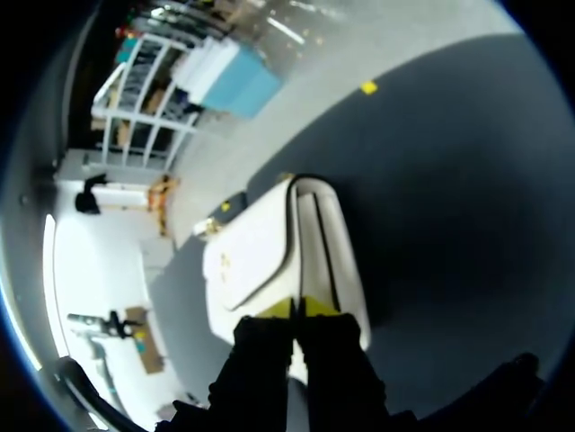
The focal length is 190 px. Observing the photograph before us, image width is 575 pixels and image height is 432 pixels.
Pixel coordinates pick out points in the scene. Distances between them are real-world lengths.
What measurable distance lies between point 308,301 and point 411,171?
0.439 feet

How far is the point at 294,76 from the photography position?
1.234 meters

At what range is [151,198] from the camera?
105.68 inches

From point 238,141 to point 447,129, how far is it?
175.9cm

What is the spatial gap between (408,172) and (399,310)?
121mm

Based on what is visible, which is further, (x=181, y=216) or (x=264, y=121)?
(x=181, y=216)

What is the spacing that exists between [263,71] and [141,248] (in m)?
2.975

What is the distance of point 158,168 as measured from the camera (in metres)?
3.016

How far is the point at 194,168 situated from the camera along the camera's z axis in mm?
2217

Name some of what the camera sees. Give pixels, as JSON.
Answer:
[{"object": "bag", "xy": [269, 256]}]

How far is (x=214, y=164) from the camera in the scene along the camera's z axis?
185.1cm

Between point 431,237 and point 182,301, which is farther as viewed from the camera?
point 182,301

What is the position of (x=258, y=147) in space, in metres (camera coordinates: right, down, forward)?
(-0.307, -0.610, 1.414)

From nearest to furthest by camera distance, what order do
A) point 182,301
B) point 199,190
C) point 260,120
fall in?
point 182,301 < point 260,120 < point 199,190

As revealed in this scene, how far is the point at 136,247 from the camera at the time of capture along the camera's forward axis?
2238mm

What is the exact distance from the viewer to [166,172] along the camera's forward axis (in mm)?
3058

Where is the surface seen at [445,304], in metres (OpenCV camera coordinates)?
(0.124, 0.067, 0.115)

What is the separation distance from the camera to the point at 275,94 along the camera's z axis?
4.455 feet
